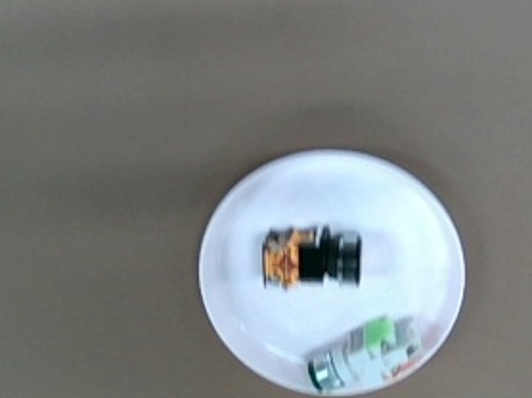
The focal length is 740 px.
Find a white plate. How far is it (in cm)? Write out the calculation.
Location: (272, 328)
Endpoints: (201, 293), (461, 243)
Size in pixels = √((461 − 201)² + (293 − 243)²) = 265 px
Real size ≈ 18.5 cm
Depth = focal length × real size / size in pixels = 740 × 18.5 / 265 = 51.7 cm
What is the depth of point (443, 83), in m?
0.49
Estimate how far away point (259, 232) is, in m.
0.52
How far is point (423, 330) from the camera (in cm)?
53.0
